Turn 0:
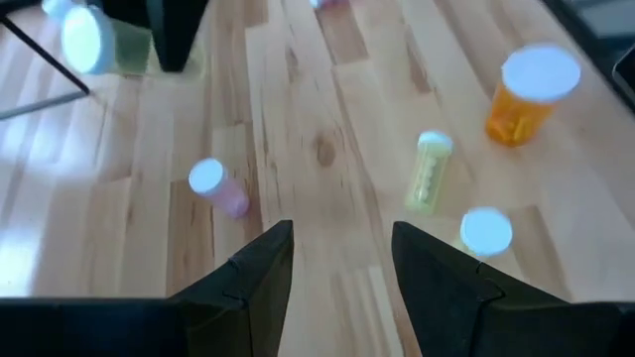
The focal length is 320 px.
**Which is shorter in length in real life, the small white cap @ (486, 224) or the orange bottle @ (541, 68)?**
the small white cap

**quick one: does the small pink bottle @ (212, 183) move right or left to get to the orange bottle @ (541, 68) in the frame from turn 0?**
right

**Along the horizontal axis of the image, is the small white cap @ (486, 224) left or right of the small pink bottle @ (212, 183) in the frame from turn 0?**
right

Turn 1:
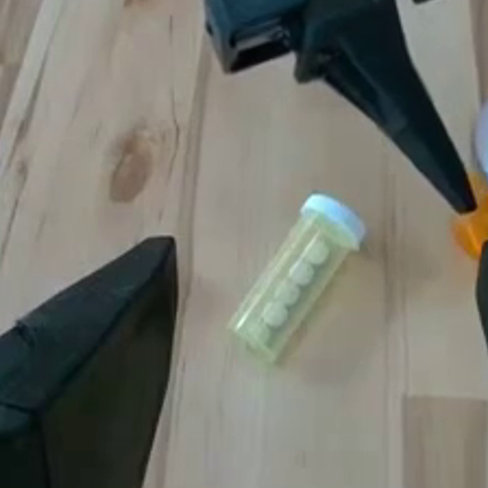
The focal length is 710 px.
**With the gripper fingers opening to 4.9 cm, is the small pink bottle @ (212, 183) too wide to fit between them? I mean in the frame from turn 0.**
no

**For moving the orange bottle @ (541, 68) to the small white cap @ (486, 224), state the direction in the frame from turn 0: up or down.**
down

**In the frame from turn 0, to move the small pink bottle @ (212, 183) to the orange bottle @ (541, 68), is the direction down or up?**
up

